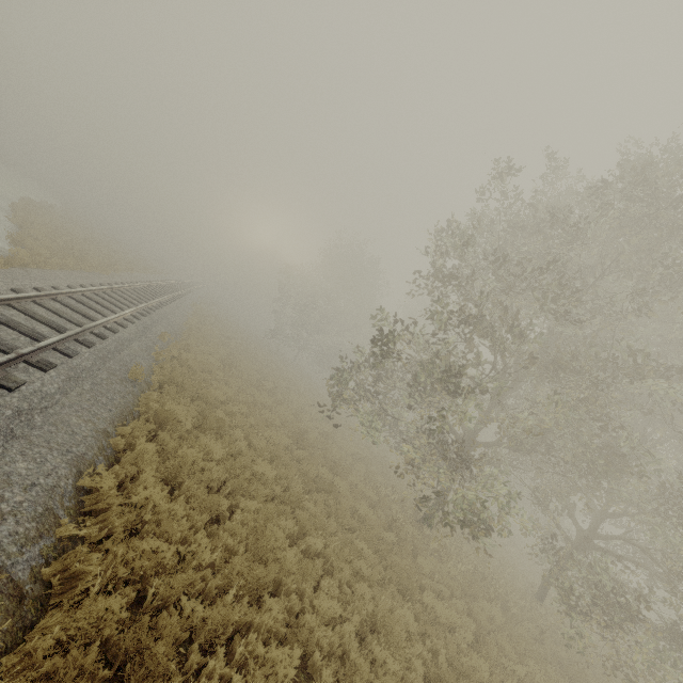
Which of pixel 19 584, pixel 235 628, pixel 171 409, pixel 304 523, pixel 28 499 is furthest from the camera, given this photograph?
pixel 171 409

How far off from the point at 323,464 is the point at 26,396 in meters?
10.1

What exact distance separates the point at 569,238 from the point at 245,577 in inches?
506

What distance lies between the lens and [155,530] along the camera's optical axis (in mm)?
5566

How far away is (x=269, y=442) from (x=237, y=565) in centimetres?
678

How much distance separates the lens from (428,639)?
7.36m

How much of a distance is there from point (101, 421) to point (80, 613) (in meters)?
4.02

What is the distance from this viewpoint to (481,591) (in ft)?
38.4

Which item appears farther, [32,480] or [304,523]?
[304,523]

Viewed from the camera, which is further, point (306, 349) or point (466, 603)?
point (306, 349)

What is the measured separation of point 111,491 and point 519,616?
44.2ft

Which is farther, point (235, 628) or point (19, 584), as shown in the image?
point (235, 628)

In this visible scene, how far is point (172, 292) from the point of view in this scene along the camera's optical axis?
1148 inches

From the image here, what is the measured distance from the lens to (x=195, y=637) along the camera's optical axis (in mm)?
4523

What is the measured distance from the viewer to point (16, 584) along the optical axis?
3592 millimetres

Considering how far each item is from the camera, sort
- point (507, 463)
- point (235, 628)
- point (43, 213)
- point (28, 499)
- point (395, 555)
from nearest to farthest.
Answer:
point (28, 499) → point (235, 628) → point (395, 555) → point (507, 463) → point (43, 213)

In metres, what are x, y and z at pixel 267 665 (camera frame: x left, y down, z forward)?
(0.96, 4.20, 4.43)

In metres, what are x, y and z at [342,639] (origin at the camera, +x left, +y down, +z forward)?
(-0.01, 5.17, 5.92)

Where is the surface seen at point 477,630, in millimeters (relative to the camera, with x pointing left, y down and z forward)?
(-3735, 7925, 9375)

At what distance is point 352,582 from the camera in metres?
7.79

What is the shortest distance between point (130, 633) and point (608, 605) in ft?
41.5
